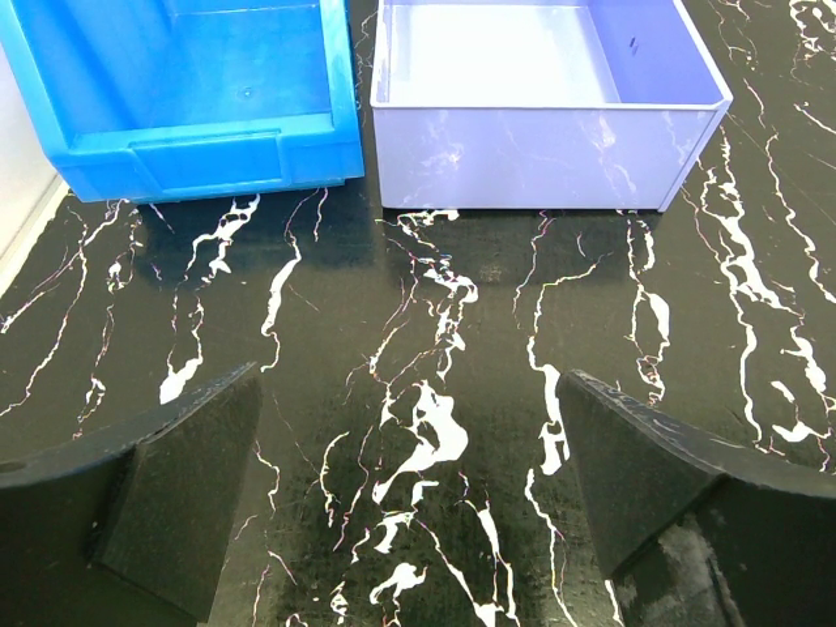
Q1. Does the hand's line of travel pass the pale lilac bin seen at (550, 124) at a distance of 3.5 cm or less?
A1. no

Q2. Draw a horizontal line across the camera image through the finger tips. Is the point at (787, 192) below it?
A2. No.

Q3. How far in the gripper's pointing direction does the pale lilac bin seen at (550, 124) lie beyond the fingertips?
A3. Ignoring sideways offset, the pale lilac bin seen at (550, 124) is ahead of the fingertips along the approach axis by 14.6 cm.

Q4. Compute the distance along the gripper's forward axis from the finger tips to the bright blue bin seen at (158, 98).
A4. The axial distance from the jaws to the bright blue bin seen at (158, 98) is 25.1 cm.

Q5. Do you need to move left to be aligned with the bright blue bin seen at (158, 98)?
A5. yes

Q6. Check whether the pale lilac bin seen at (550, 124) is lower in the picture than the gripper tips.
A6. No.

